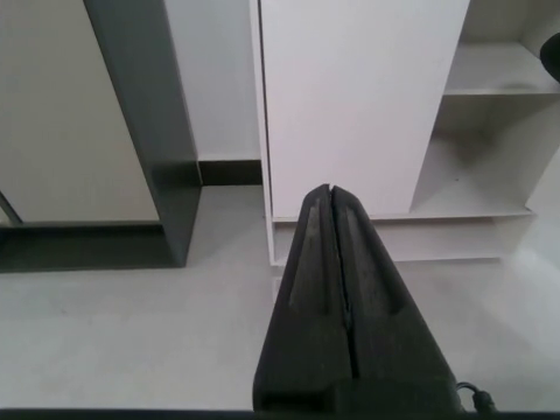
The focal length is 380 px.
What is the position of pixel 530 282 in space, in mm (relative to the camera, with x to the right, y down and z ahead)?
(454, 132, 660)

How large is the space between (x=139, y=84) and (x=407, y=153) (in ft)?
1.24

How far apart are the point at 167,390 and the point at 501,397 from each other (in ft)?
1.59

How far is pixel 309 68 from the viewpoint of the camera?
1.451 feet

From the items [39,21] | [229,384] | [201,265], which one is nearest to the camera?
[39,21]

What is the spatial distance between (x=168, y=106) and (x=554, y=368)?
29.06 inches

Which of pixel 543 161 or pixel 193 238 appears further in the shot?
pixel 193 238

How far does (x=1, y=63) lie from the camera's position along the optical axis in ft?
1.44

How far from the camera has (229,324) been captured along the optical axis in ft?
2.05

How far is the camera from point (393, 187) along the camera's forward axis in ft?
1.86

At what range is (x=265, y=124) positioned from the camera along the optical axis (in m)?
0.50

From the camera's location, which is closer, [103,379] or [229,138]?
[103,379]

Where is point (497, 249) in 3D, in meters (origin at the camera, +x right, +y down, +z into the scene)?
(0.401, 0.072, 0.676)

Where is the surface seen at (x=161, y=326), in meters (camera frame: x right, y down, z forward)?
(-0.192, 0.189, 0.626)

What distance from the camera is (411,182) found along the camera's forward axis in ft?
1.84

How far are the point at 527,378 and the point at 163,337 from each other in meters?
0.56

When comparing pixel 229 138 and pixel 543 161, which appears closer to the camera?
pixel 543 161

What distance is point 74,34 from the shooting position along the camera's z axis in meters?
0.42

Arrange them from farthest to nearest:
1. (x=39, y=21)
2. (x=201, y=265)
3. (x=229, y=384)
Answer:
(x=201, y=265)
(x=229, y=384)
(x=39, y=21)

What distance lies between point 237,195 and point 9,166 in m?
0.41

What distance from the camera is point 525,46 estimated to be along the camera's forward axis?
62.1 centimetres

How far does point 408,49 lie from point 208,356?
50.9 centimetres

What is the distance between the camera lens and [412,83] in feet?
1.49
